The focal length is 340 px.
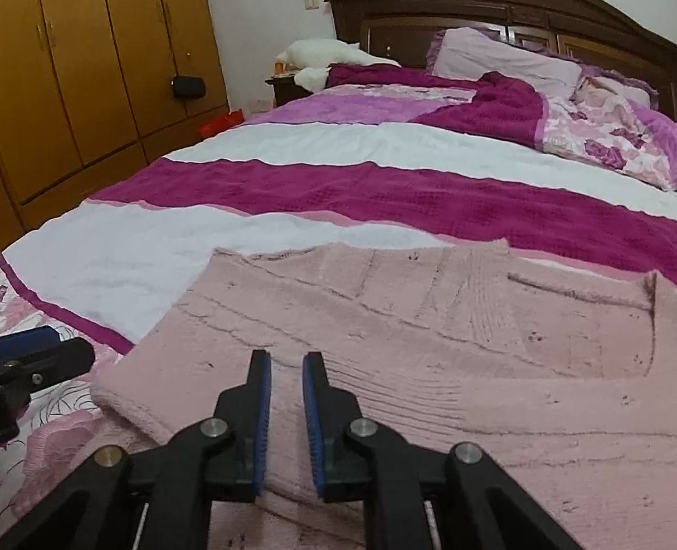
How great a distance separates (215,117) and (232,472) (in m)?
2.465

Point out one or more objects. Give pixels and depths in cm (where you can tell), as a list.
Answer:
- wooden wardrobe (74, 49): 103.3 cm
- dark wooden headboard (520, 3)

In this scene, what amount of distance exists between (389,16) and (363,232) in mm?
1721

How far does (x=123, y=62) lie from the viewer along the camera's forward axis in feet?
4.356

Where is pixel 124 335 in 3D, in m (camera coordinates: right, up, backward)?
(-0.151, -0.045, -0.206)

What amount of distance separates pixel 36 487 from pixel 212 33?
101.08 inches

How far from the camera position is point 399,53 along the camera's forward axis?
1.418 metres

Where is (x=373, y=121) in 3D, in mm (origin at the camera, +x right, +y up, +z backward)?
(89, 347, -720)

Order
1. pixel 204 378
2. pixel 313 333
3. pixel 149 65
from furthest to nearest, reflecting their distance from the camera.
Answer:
pixel 149 65 > pixel 313 333 > pixel 204 378

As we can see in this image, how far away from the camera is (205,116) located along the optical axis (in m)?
2.003

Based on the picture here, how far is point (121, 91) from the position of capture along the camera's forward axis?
138.6 cm

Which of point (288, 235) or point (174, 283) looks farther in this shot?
point (288, 235)

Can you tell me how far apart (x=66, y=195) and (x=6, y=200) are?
13.33 inches

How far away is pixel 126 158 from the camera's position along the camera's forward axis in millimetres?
1561

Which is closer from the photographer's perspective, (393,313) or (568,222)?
(393,313)

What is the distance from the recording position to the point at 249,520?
0.110 metres

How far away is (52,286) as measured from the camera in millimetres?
264

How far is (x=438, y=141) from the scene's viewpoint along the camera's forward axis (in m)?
0.525
